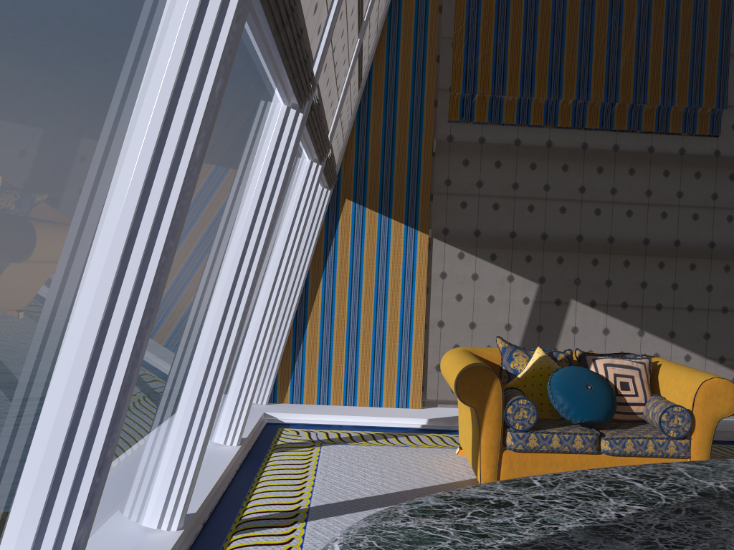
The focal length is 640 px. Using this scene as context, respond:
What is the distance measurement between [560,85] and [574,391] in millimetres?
3215

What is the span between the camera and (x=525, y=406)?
4.05m

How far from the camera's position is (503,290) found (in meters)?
6.20

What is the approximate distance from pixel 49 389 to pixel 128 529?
10.0ft

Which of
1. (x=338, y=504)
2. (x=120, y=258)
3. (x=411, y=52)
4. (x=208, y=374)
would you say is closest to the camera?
(x=120, y=258)

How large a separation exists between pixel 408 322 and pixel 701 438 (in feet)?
9.19

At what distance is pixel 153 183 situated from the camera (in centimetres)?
156

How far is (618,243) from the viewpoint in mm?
6233

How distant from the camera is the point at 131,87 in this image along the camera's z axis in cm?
2191

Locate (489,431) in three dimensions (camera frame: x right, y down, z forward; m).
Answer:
(0.70, 0.96, 4.06)

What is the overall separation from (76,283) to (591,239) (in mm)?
18872

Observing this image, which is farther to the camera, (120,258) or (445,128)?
(445,128)

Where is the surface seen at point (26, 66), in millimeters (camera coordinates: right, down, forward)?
(-11366, -6928, 20420)

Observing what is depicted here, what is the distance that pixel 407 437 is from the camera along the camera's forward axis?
17.7 feet

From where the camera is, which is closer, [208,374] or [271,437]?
[208,374]

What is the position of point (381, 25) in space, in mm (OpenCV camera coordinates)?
(8, -2432, 6028)

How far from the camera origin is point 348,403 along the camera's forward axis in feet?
20.1

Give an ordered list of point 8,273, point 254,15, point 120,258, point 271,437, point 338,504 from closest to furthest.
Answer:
1. point 120,258
2. point 254,15
3. point 338,504
4. point 271,437
5. point 8,273

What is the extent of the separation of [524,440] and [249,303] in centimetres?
203

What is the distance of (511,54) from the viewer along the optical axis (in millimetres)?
6017

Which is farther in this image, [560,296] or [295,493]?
[560,296]

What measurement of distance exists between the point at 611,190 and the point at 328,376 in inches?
130

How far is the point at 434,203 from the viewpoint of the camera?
20.2ft
